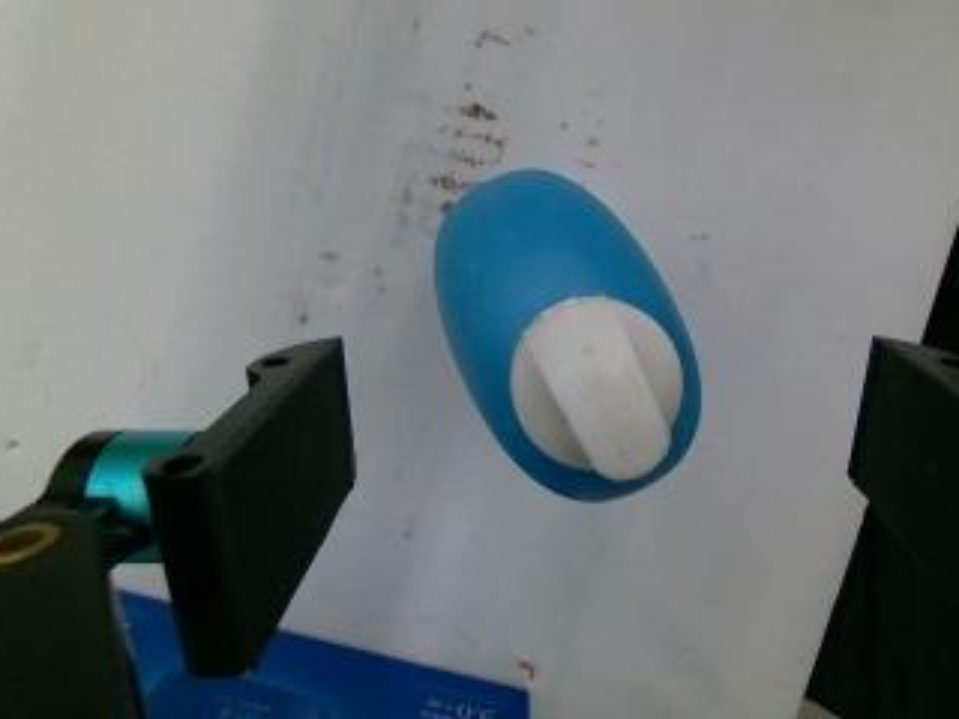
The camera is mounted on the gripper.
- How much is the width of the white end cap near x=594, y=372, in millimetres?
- 33 mm
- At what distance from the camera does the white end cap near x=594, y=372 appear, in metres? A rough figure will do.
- 0.11 m
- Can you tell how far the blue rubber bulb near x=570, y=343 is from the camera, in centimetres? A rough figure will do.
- 12 cm
